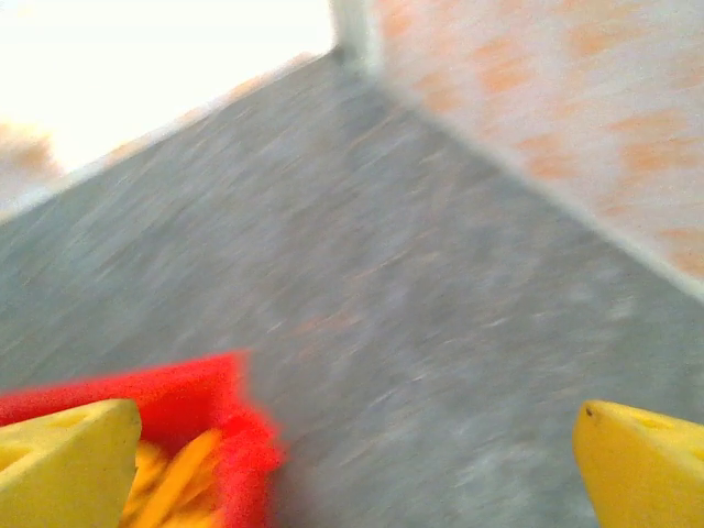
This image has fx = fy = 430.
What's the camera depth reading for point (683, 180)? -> 273 millimetres.
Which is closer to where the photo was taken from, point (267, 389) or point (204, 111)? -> Point (267, 389) is nearer.
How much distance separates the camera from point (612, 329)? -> 265 millimetres, roughly.
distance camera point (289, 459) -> 242 millimetres, roughly.
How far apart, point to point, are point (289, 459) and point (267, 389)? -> It comes to 44 millimetres.
